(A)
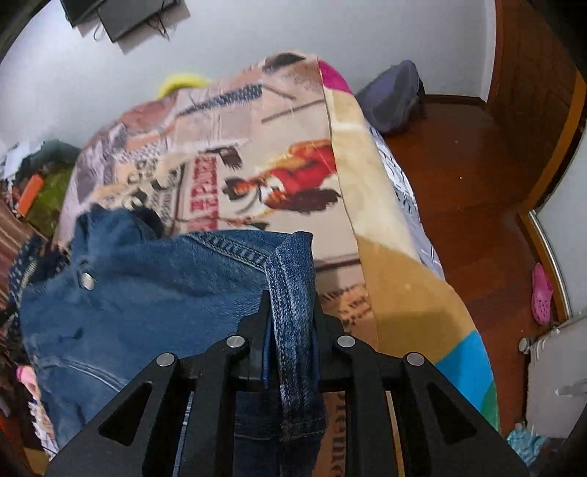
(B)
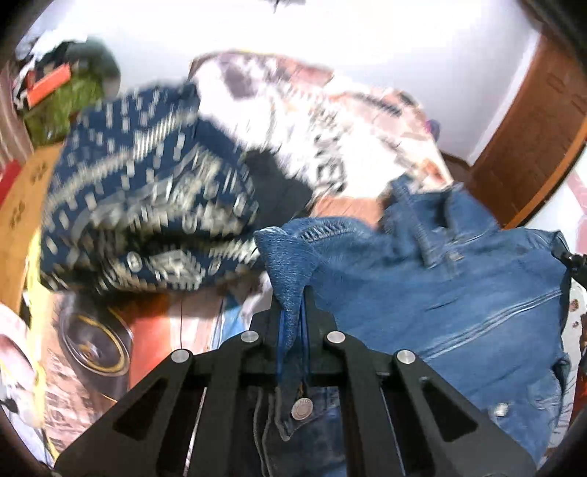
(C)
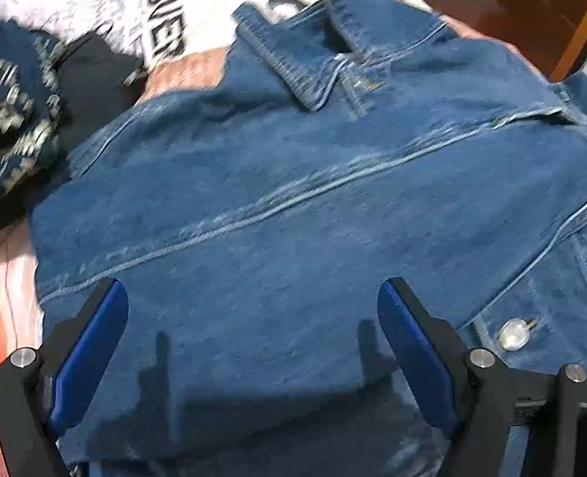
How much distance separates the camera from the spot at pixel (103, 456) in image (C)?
13.1 centimeters.

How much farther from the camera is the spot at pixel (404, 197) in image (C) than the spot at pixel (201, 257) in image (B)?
2.6 centimeters.

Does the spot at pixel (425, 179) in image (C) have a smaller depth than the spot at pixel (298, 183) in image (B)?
Yes.

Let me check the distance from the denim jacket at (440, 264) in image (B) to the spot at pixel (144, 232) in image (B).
28.2 centimeters.

